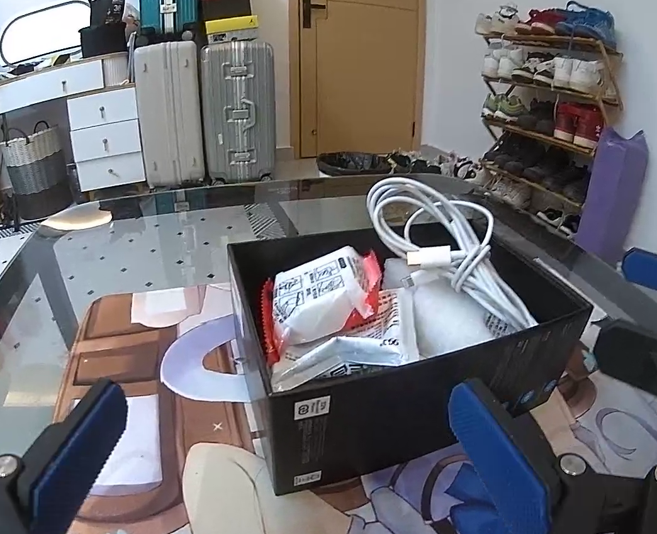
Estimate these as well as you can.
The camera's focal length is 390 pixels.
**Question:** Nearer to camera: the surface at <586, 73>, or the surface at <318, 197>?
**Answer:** Between the surface at <586, 73> and the surface at <318, 197>, the one that comes first in depth is the surface at <318, 197>.

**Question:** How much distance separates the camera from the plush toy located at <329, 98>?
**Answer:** I can't spot any plush toy.

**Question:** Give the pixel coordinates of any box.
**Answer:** <393, 418>

